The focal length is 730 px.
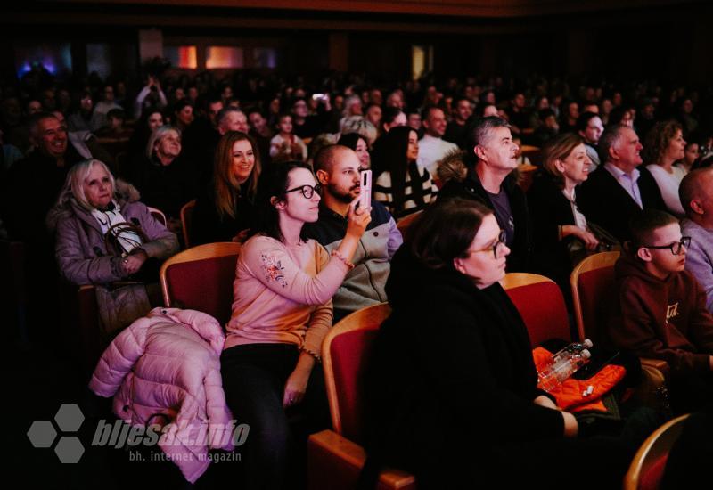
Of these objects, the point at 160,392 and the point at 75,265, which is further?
the point at 75,265

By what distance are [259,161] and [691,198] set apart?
2334 millimetres

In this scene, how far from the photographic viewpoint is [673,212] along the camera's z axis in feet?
15.9

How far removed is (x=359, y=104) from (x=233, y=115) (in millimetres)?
2770

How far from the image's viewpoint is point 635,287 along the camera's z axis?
2.71 meters

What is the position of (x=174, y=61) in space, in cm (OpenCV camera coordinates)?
(-560, -563, 2234)

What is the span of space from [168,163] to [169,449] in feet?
11.1

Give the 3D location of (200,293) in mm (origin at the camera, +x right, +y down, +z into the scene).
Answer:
(-649, 203, 3035)

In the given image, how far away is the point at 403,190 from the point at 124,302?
215 centimetres

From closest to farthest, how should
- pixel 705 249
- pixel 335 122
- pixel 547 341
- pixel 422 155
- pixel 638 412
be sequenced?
pixel 638 412 < pixel 547 341 < pixel 705 249 < pixel 422 155 < pixel 335 122

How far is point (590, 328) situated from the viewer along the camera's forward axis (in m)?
2.92

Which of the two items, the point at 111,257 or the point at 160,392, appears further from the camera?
the point at 111,257

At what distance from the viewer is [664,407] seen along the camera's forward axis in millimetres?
2555

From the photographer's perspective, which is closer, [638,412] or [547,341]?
[638,412]

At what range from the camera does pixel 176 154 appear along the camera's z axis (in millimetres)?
5387

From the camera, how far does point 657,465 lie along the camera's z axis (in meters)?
1.77

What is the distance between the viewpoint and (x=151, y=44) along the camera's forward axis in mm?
17734

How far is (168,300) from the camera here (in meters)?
2.95

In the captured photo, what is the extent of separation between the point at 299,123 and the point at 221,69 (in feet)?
47.2

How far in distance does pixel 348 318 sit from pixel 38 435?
187cm

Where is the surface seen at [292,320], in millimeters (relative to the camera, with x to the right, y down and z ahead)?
(-239, 282, 2725)

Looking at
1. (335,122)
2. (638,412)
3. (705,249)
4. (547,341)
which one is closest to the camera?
(638,412)

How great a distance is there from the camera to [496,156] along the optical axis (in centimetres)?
352
